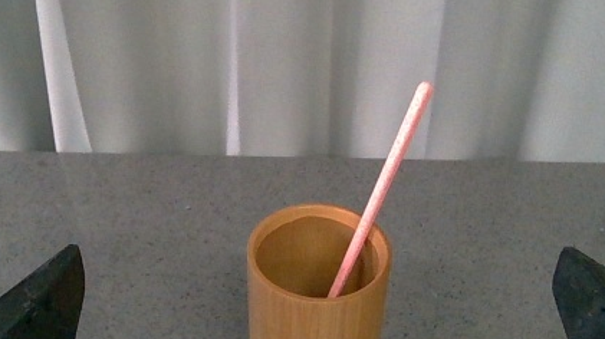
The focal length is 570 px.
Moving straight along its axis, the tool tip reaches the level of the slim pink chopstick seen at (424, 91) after 0.202 m.
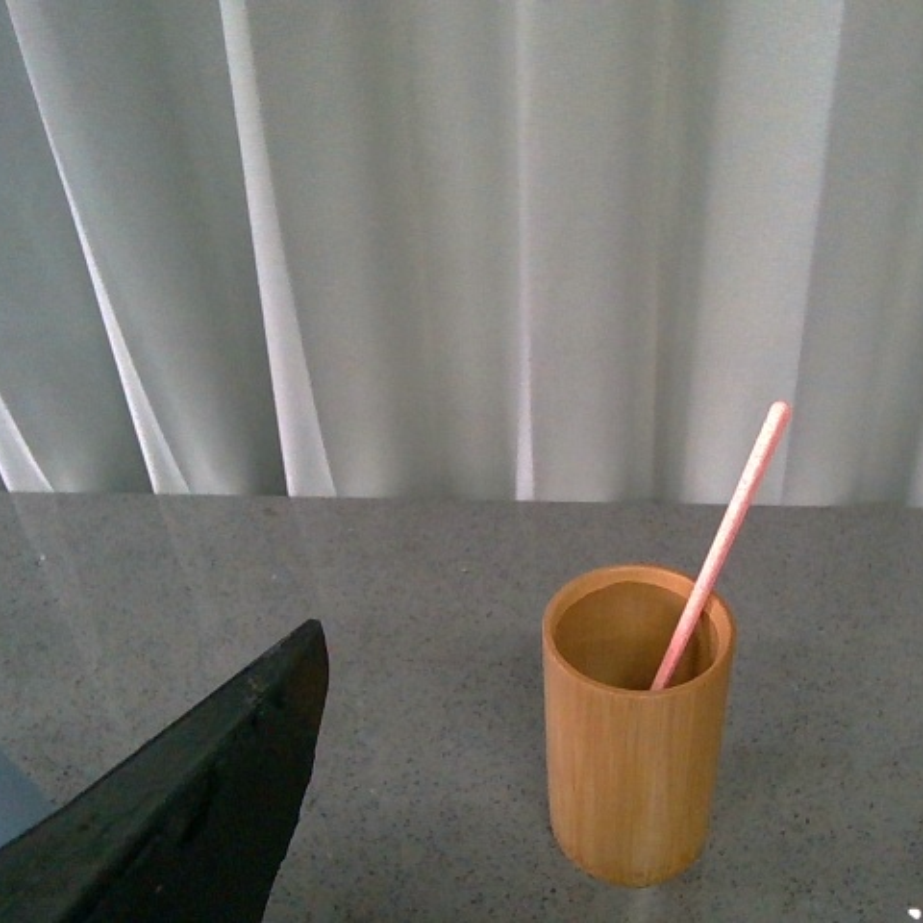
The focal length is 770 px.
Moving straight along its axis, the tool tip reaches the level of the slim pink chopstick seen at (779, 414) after 0.203 m.
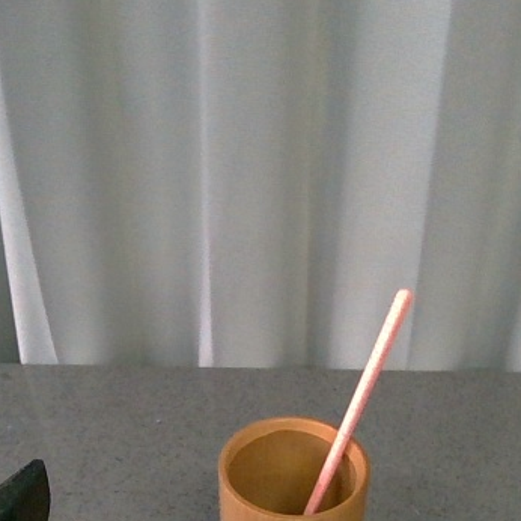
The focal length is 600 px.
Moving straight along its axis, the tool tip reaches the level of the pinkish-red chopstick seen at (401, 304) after 0.203 m.
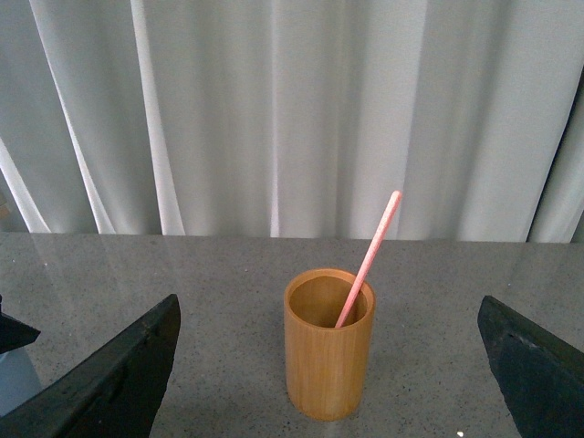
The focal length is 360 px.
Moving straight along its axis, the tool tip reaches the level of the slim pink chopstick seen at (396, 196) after 0.203 m.
